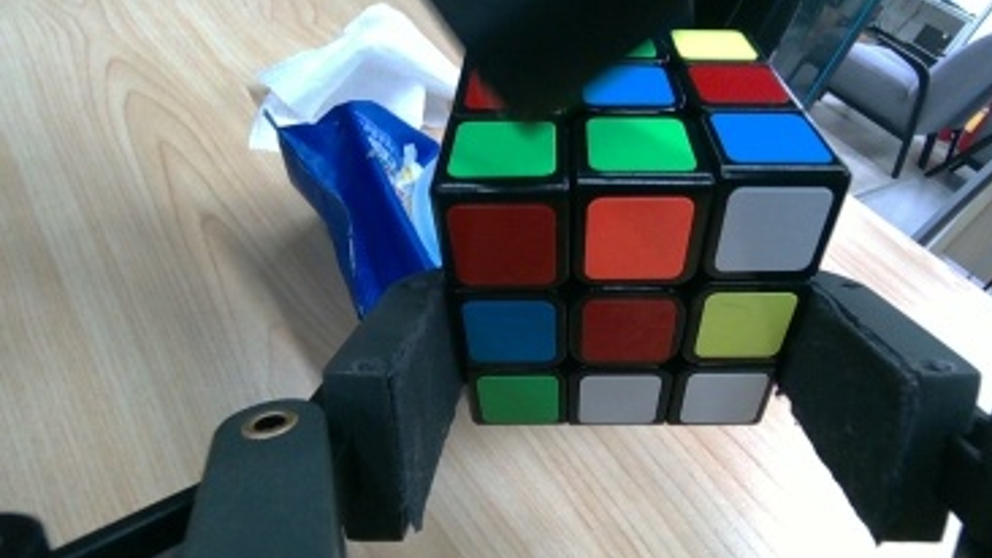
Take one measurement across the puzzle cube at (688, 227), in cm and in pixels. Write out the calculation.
True size ≈ 5.4 cm
Opposite edges: (440, 227), (830, 227)
Size in pixels = 830 − 440 = 390 px
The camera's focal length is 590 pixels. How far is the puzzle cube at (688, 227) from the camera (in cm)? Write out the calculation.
Depth = focal length × true size ÷ size in pixels = 590 × 5.4 ÷ 390 = 8.2 cm
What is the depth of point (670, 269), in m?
0.085
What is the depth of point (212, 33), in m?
0.316
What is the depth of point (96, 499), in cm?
13.9
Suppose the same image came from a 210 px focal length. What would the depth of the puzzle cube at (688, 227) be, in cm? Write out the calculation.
Depth = focal length × true size ÷ size in pixels = 210 × 5.4 ÷ 390 = 2.9 cm
